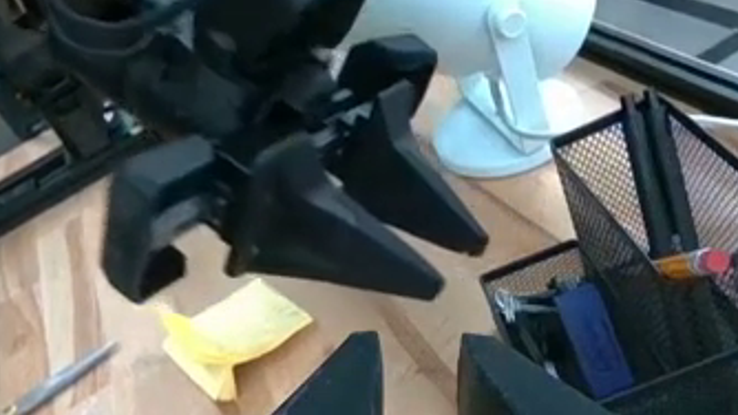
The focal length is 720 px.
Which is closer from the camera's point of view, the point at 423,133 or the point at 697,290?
the point at 697,290

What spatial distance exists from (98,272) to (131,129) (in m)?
0.183

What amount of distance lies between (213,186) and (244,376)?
199 mm

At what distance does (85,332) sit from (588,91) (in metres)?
0.396

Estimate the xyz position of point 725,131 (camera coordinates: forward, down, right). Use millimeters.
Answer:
(431, -45, 213)

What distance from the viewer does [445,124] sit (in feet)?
1.717

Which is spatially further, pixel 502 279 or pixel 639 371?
pixel 502 279

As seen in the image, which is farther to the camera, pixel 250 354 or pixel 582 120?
pixel 582 120

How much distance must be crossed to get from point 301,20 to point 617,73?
1.061ft

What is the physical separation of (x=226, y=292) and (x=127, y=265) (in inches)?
10.01

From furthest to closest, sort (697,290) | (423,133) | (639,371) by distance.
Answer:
(423,133) → (639,371) → (697,290)

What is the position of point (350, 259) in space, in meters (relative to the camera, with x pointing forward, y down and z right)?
(0.262, 0.019, -0.007)

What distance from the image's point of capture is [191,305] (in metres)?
0.486

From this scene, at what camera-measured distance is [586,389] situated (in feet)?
1.013

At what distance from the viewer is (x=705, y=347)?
10.71 inches

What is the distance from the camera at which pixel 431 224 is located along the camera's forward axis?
0.986ft

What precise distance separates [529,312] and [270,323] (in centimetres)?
16.6

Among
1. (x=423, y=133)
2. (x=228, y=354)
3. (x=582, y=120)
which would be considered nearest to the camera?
(x=228, y=354)

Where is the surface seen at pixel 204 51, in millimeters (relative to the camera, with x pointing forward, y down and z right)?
(285, -61, -65)

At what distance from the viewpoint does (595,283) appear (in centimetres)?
33.2

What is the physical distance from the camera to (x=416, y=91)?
1.132ft

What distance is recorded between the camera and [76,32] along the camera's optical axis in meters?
0.283

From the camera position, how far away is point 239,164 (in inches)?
9.95
